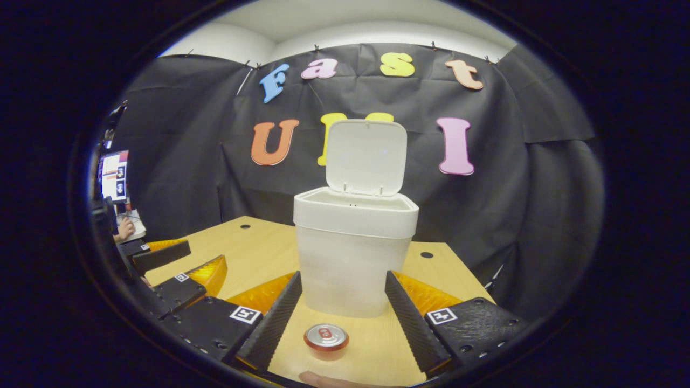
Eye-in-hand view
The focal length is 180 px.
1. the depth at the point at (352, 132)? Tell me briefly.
It's roughly 0.386m from the lens.
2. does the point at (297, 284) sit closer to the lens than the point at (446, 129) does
Yes
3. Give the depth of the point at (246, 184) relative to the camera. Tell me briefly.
0.888m.
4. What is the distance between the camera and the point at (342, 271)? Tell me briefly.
Roughly 0.262m.
